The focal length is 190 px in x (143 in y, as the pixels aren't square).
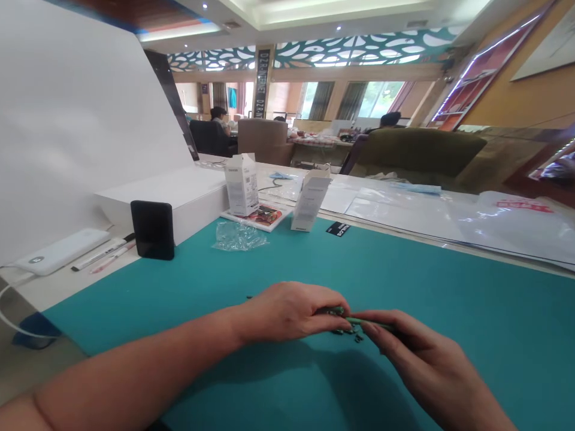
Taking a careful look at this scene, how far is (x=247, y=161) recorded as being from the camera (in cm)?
49.1

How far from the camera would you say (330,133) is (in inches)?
150.13

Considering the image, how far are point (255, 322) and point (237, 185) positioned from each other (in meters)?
0.410

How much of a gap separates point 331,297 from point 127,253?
432mm

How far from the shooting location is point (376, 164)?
178.9 centimetres

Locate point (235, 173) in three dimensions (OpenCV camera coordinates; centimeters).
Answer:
(-13.5, -14.7, 47.8)

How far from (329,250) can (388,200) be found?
55.6cm

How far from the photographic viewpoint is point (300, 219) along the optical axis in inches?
20.59

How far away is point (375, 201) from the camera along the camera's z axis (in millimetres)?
868

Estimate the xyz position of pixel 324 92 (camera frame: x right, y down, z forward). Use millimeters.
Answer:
(1071, -4893, 5937)

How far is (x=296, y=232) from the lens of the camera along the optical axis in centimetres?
55.0

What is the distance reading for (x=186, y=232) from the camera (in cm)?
50.8

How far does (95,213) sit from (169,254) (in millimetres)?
292

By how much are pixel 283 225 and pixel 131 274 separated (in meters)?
0.401

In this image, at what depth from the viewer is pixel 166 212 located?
1.103 feet

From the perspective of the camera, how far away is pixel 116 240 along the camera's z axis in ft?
1.301

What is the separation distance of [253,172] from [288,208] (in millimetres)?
220

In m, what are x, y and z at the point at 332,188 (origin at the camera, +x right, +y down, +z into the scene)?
(0.214, -0.178, 0.978)
